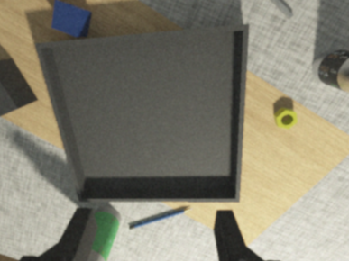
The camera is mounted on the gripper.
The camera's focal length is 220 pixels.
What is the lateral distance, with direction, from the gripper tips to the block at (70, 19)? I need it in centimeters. Maybe 11.3 cm left.
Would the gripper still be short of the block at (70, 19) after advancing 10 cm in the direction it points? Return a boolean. True
